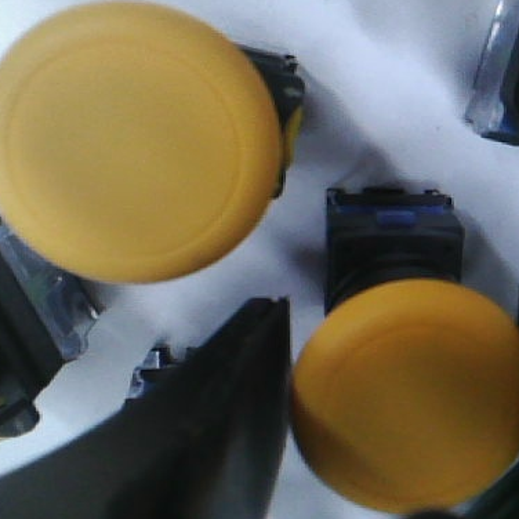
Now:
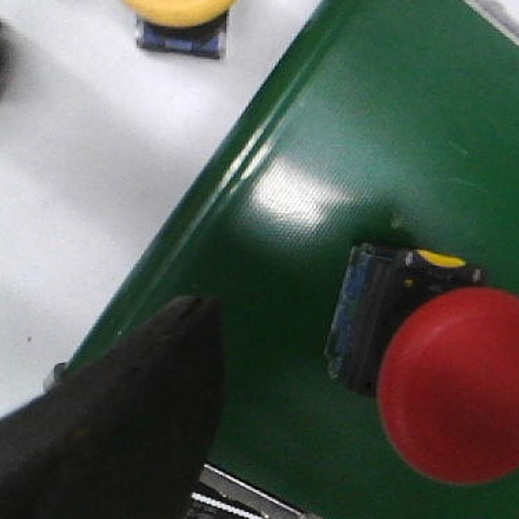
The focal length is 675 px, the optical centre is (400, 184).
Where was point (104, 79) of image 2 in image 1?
[405, 153]
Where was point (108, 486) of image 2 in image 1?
on the gripper
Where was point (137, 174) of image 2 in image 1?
hidden
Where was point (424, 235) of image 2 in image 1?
out of view
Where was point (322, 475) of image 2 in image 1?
out of view
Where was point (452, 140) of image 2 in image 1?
out of view
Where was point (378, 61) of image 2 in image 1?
out of view
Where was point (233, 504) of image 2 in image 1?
out of view
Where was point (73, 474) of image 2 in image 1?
on the gripper
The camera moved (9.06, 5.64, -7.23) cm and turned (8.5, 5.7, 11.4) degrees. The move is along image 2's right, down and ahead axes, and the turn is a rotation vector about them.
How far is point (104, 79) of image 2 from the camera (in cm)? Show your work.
Match in image 1: (405, 153)
Lens distortion: small
Without the rotation = (405, 153) rotated by (-8.5, -5.7, -11.4) degrees = (342, 259)
Disparity in x = 342 - 104 = 238 px
Pixels from centre = 342 - 400 = -58 px
Depth = (focal length * move right - pixels from centre * move ahead) / disparity = (675 * 9.06 - (-58) * (-7.23)) / 238 = (6115.5 - 419.34) / 238 = 5696.16 / 238 = 23.9 cm
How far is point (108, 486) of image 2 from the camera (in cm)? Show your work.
Match in image 1: it moves with the camera, so can't triangulate
Depth by eye: about 7.8 cm
